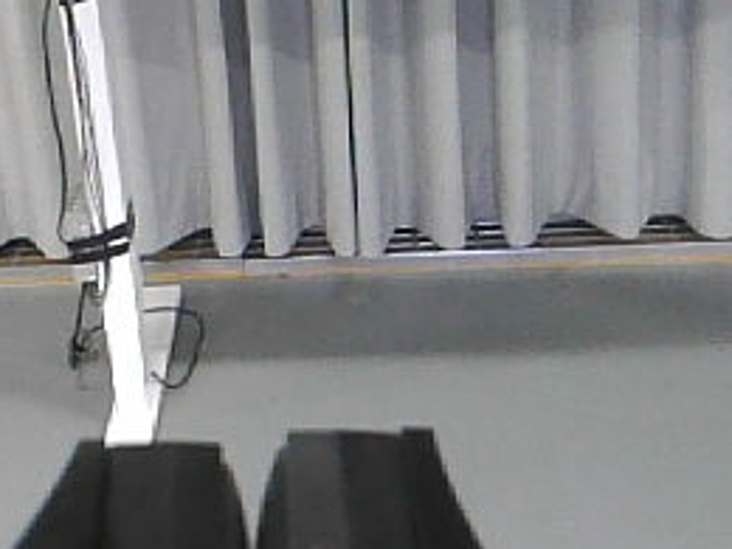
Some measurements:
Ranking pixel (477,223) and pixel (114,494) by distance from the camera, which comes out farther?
pixel (477,223)
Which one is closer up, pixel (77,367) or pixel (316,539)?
pixel (316,539)
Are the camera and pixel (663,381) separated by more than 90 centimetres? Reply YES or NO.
YES
